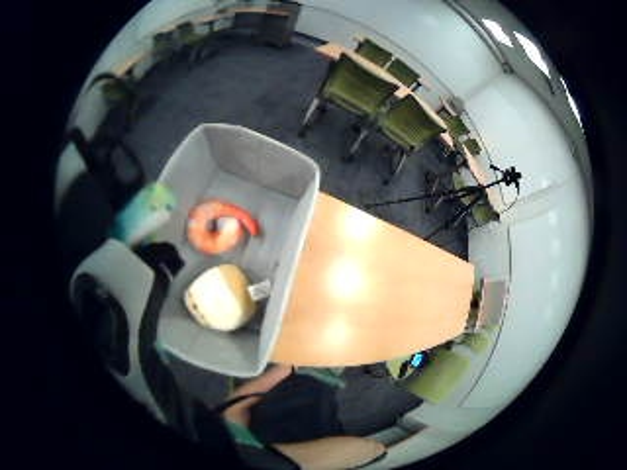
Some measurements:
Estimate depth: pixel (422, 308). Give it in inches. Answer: 17.7 in.
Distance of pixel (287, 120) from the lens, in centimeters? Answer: 137.8 cm.
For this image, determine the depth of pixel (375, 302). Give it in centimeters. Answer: 38.3 cm.
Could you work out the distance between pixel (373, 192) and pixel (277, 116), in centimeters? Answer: 134.7 cm.
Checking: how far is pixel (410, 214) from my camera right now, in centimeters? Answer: 164.6 cm.
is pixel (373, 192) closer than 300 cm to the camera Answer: Yes.
